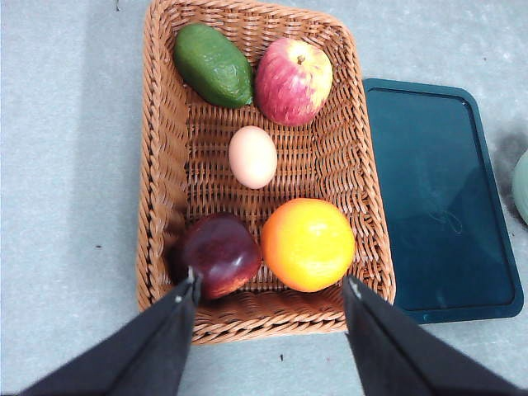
object width the dark red fruit at (219, 255) (centimetres): 7
line length the pale egg at (253, 157) to the tray at (437, 199) (centimetres): 22
the dark red fruit at (219, 255) ↔ the green avocado at (213, 65) distance (centimetres): 17
front-most of the tray at (437, 199), the wicker basket at (166, 190): wicker basket
the red-yellow apple at (294, 80) physical width (centimetres): 7
